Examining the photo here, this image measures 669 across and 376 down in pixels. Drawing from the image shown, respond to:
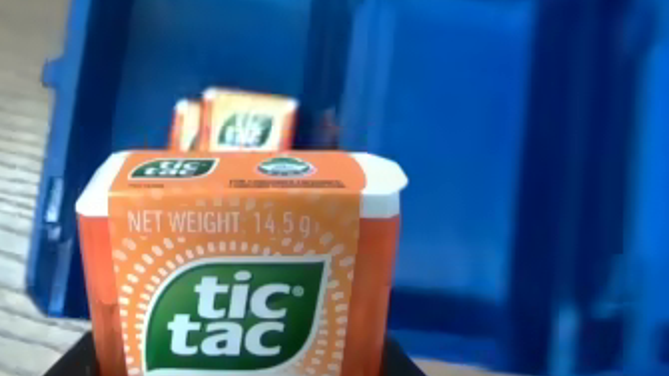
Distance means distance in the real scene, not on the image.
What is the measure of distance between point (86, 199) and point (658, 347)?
0.311 metres

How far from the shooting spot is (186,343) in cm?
8.1

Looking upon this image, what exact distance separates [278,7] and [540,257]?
16.2 cm

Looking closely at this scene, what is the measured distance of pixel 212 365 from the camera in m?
0.083

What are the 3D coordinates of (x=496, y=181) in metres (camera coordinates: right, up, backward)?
(0.075, 0.004, -0.324)

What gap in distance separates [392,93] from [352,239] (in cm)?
24.0

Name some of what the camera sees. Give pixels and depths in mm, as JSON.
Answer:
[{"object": "orange candy box", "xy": [246, 305], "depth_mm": 81}, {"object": "boxed candy", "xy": [240, 119], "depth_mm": 254}, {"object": "blue tray", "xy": [368, 93], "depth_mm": 228}]

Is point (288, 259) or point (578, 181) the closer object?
point (288, 259)

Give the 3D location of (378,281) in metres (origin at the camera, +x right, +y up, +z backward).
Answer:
(0.005, -0.011, -0.084)

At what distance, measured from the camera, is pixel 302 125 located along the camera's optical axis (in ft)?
0.935

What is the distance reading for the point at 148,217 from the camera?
0.076m

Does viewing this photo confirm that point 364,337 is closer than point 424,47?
Yes

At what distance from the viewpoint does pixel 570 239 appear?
28.2cm

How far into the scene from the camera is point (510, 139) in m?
0.327

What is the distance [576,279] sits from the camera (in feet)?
0.902

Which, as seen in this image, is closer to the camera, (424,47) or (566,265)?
(566,265)

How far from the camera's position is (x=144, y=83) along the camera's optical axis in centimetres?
28.7

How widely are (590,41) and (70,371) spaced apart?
10.33 inches
